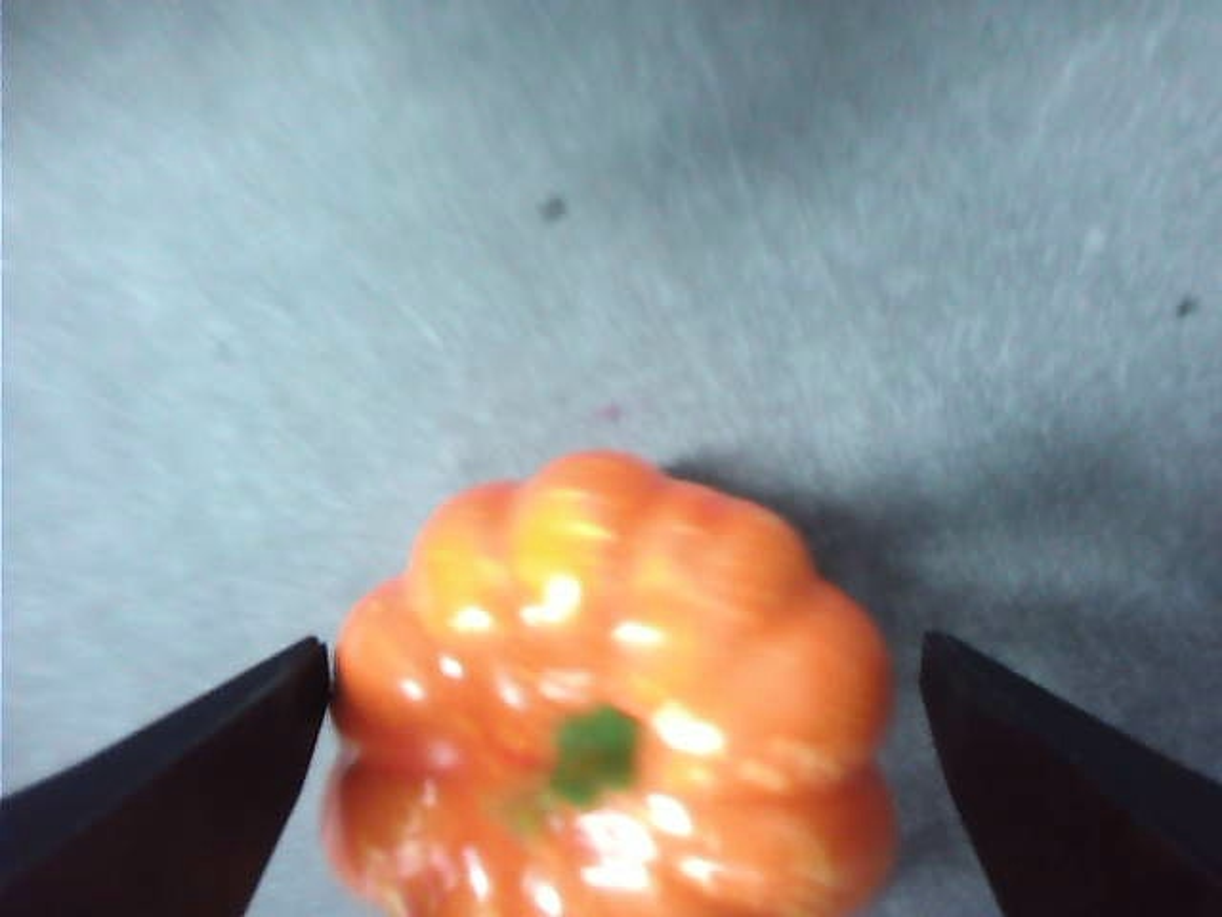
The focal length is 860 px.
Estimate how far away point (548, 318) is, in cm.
17.1
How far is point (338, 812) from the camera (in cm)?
11.4
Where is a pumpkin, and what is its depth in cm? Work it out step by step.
Location: (611, 591)
Edges: (338, 683), (888, 683)
Apparent size = 888 − 338 = 550 px
True size ≈ 7.3 cm
Depth = focal length × true size / apparent size = 860 × 7.3 / 550 = 11.4 cm
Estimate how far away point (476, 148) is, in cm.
17.5
